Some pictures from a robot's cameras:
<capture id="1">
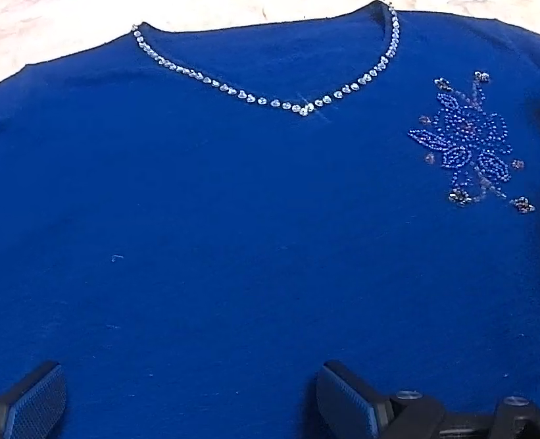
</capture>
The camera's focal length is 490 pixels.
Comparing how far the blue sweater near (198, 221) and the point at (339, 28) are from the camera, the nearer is the blue sweater near (198, 221).
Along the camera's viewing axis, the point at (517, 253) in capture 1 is 19.0 cm out.
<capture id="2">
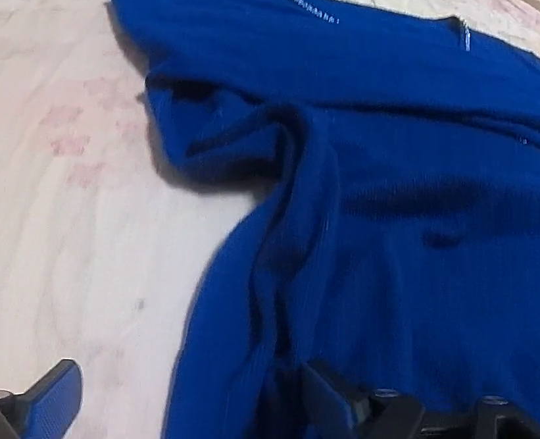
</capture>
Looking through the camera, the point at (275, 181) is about 23.2 cm away.
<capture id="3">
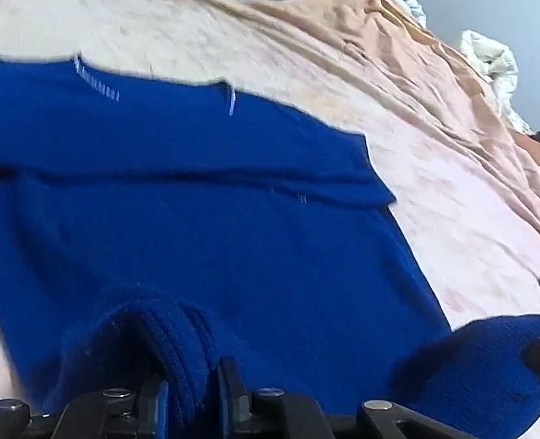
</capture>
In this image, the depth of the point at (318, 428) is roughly 8.4 cm.
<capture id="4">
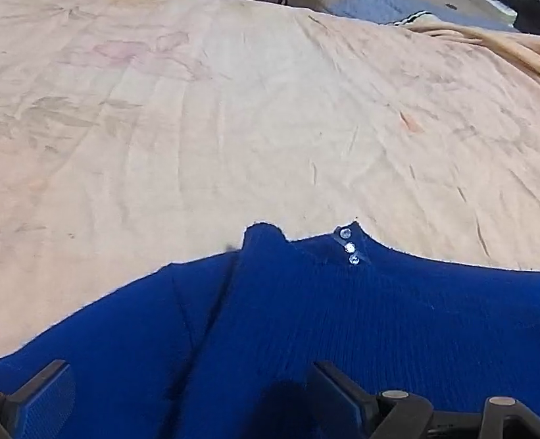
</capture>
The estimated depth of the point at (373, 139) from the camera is 32.5 cm.
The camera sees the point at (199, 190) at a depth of 24.7 cm.
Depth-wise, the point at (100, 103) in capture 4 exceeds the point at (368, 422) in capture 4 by 17.9 cm.
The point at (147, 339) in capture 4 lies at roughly 17.2 cm from the camera.
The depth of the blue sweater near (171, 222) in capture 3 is 35.3 cm.
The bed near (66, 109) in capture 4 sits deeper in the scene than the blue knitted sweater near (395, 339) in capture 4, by 6.9 cm.
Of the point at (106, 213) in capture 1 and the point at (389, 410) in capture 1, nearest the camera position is the point at (389, 410) in capture 1.
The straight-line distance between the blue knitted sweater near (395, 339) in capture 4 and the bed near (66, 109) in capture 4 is 22.2 cm.
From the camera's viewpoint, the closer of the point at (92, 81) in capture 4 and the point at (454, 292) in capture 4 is the point at (454, 292) in capture 4.
